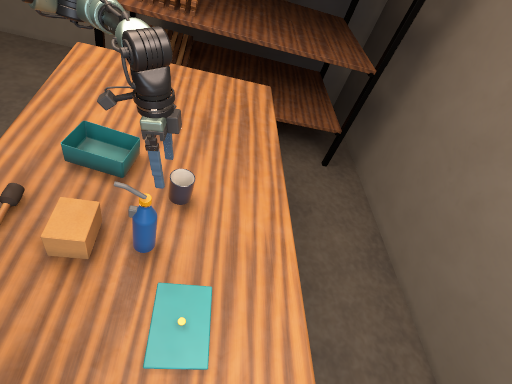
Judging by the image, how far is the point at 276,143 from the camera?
1.420 meters

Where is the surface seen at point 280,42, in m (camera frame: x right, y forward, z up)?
(0.153, 1.966, 0.931)

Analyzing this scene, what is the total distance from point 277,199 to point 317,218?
116.1 centimetres

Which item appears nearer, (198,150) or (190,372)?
(190,372)

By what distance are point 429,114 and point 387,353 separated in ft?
4.840

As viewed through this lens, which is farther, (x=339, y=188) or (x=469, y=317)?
(x=339, y=188)

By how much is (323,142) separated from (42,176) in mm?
2402

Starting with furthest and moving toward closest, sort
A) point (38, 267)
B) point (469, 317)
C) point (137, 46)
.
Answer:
point (469, 317) → point (38, 267) → point (137, 46)

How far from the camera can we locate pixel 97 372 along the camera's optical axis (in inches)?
27.00

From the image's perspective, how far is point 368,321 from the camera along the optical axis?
6.010 ft

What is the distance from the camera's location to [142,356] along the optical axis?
72.9cm

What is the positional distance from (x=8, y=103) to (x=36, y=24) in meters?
0.995

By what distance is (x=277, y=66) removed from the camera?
2.898 metres

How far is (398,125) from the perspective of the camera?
7.637ft

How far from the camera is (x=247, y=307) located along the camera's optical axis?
2.868ft

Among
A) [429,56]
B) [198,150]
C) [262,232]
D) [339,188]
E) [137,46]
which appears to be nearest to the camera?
[137,46]

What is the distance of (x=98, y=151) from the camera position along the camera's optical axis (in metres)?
1.102

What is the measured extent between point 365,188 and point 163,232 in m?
2.054

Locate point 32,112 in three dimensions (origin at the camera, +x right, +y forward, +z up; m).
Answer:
(-0.811, 1.146, 0.289)

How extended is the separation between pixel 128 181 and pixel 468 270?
5.470 feet

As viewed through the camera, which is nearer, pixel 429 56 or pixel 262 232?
pixel 262 232

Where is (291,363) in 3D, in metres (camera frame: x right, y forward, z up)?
(0.091, 0.807, -0.438)

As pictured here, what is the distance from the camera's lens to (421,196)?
2.001m
